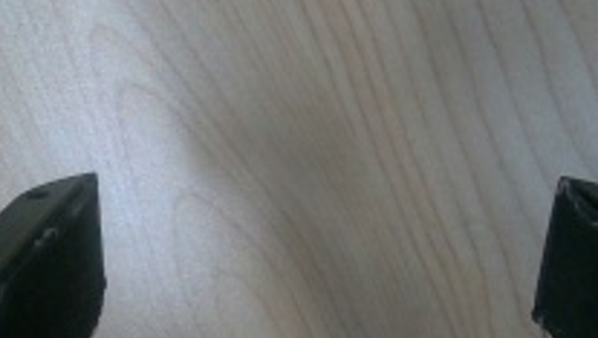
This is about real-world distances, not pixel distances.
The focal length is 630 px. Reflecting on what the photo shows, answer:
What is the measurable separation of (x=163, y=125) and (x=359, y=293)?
0.064 m

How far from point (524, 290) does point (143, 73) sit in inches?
4.23

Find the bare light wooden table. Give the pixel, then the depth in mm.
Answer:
(342,27), 148 mm

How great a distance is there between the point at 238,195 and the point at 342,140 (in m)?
0.028

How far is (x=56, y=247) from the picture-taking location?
8.0 cm

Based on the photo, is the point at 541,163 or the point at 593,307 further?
the point at 541,163

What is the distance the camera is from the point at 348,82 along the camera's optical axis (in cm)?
15.0

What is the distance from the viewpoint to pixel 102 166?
151 millimetres

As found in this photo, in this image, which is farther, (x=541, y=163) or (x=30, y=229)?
(x=541, y=163)

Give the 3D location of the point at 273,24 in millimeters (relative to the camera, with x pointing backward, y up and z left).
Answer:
(-148, 34, 6)

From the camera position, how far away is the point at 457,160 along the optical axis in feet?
0.504

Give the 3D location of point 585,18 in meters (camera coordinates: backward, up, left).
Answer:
(-0.149, 0.034, -0.065)

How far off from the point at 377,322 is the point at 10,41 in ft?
0.370

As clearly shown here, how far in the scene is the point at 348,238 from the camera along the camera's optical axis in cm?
15.6

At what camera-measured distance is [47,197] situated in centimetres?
9.0

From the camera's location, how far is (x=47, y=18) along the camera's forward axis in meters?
0.146

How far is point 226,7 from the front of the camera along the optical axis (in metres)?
0.147
